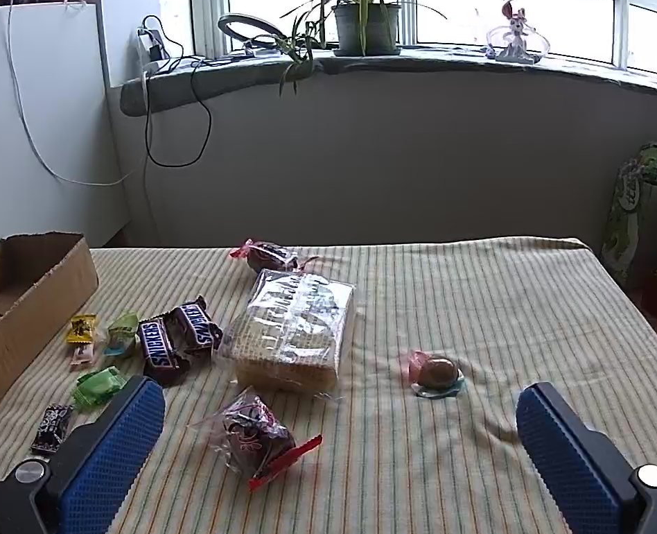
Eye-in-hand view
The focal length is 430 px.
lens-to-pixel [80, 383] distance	12.1 inches
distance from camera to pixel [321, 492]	9.0 inches
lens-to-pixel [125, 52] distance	32.5 inches
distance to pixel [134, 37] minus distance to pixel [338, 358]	21.1 inches
